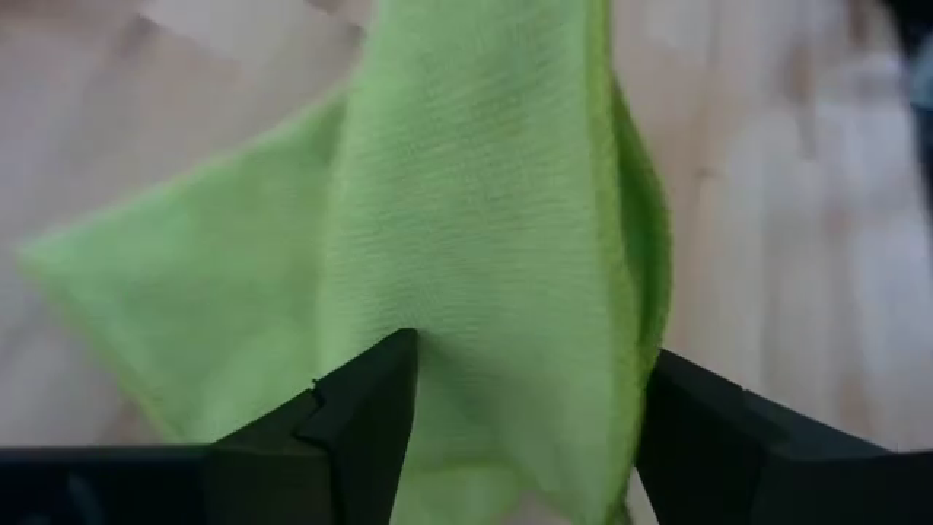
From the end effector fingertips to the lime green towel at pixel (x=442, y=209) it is 1.5 in.
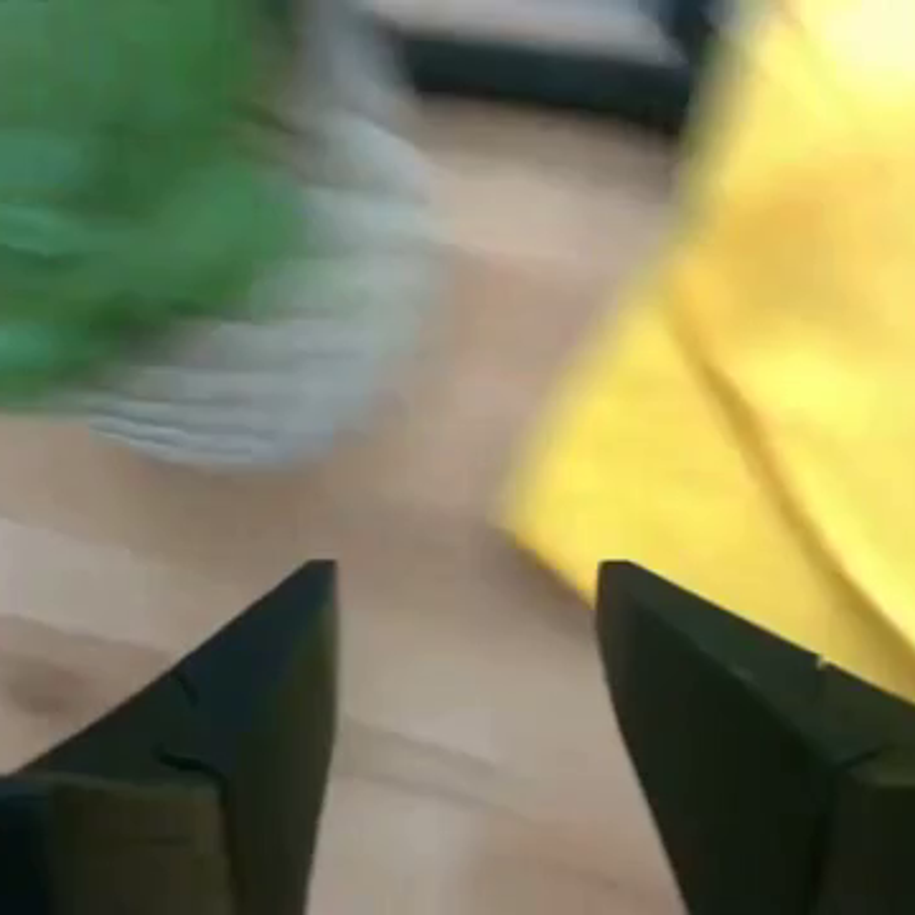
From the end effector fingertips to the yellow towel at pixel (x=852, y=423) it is 7.4 in.
